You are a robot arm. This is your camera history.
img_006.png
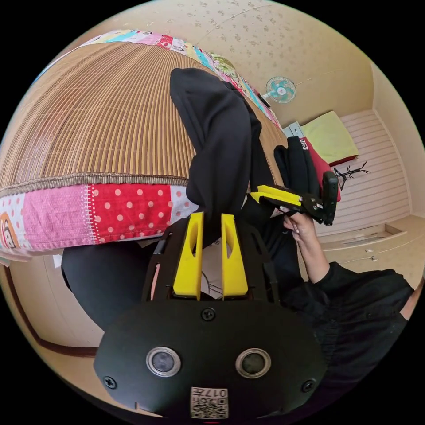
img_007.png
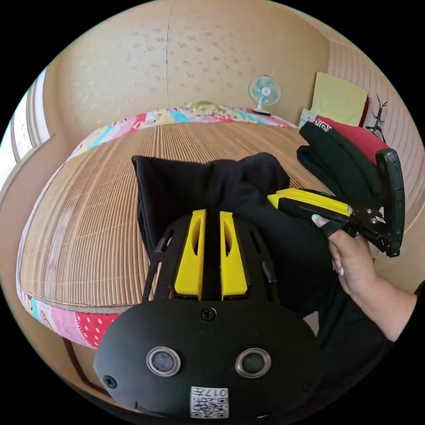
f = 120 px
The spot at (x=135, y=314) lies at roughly 4.2 cm from the camera.
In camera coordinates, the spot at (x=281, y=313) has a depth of 4.4 cm.
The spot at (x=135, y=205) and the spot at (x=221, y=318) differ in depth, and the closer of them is the spot at (x=221, y=318).
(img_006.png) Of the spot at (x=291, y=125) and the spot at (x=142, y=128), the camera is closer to the spot at (x=142, y=128).
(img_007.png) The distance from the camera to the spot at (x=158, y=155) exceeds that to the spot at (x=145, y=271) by 24.5 cm.
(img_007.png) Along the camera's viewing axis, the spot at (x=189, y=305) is 4.9 cm out.
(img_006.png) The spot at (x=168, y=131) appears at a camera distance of 26.2 cm.
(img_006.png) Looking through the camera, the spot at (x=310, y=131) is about 185.7 cm away.
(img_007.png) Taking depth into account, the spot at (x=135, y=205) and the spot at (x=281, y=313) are 36.9 cm apart.
